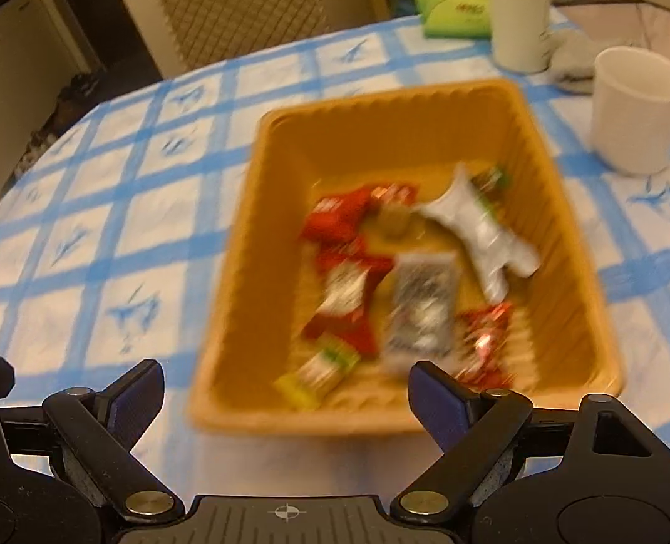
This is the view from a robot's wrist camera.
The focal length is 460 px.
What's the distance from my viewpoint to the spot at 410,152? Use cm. 38.6 cm or so.
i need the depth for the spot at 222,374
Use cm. The depth is 24.6 cm.
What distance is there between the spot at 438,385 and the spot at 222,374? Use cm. Straight line: 16.1 cm.
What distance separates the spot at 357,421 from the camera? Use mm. Maybe 207 mm.
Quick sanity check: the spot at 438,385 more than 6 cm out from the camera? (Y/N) Y.
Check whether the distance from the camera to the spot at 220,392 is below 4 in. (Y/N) N.
